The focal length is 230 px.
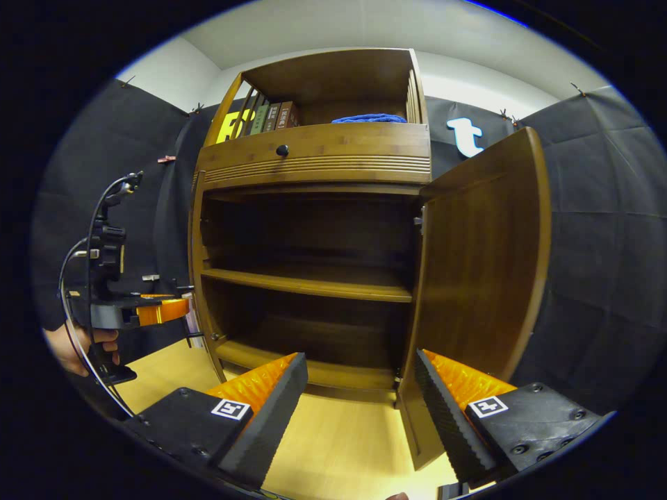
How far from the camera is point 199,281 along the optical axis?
55.0 centimetres

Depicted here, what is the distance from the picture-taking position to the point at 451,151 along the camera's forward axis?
0.880 metres

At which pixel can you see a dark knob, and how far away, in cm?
(282,149), 41.4 cm

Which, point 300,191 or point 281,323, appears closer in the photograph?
point 300,191

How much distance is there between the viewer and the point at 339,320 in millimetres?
843

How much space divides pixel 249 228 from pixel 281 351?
0.508 metres

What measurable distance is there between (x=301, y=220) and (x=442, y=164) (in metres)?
0.718

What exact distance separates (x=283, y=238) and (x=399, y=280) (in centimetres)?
49.6

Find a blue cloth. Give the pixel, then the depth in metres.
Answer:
(369, 118), 0.470 metres

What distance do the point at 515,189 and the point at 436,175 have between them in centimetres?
93.2

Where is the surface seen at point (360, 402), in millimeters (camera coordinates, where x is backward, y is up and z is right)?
(-504, -503, 63)

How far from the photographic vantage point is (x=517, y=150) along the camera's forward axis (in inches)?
4.06

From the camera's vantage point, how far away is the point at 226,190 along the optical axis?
0.489 m

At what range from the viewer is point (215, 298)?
24.69 inches

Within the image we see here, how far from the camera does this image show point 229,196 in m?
0.542

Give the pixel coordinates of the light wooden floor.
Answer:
[343,444]

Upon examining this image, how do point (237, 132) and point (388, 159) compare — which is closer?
point (388, 159)

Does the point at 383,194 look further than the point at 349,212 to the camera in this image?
No

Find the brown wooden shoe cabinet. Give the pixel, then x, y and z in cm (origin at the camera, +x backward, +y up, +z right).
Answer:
(315, 160), at (-41.8, 20.6, -4.0)

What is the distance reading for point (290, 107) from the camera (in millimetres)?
671

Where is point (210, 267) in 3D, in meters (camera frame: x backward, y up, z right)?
(-0.608, -0.056, -0.378)
